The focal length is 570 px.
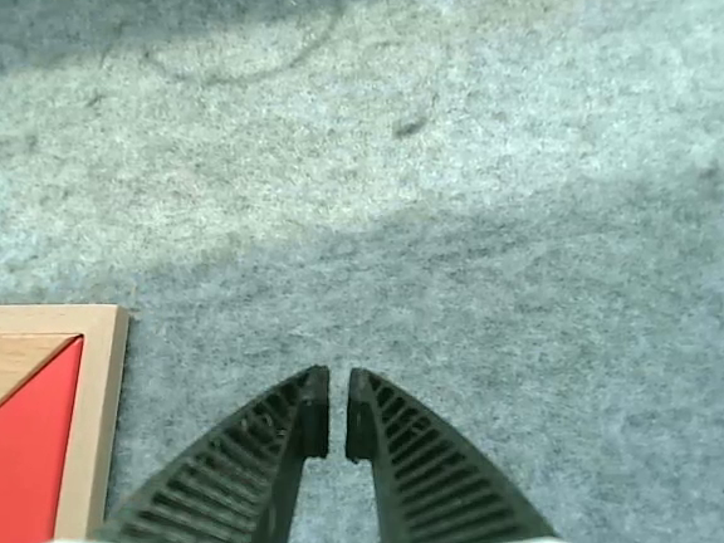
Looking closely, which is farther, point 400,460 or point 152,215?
point 152,215

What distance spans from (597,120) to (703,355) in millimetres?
84

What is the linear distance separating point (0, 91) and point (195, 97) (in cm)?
7.9

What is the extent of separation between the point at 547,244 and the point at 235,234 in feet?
0.341

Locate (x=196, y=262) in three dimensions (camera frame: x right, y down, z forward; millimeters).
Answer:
(-56, -3, 193)

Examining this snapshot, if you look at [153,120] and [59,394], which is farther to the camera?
[153,120]

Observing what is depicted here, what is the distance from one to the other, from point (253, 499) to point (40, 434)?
0.387ft

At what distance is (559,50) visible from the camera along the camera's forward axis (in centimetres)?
20.5

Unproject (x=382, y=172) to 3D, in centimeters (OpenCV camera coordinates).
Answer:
(0.7, -3.4, 19.7)

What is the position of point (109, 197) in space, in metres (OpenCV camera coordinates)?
(-0.090, -0.026, 0.204)

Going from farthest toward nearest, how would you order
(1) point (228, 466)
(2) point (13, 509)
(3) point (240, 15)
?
(3) point (240, 15) → (2) point (13, 509) → (1) point (228, 466)

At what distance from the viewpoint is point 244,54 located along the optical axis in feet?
0.713

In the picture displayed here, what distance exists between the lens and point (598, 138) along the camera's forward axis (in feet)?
0.634

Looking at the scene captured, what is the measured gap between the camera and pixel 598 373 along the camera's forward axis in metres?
0.171

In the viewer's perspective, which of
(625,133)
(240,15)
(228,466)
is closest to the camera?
(228,466)

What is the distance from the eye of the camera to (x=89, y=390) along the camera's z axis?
17.4 cm

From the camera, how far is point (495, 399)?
0.562 feet

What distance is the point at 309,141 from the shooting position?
20.3 cm

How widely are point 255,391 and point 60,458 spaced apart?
59mm

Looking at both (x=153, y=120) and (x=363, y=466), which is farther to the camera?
(x=153, y=120)

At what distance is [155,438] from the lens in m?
0.177

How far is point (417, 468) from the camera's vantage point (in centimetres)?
9.5

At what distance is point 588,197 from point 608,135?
0.081 ft
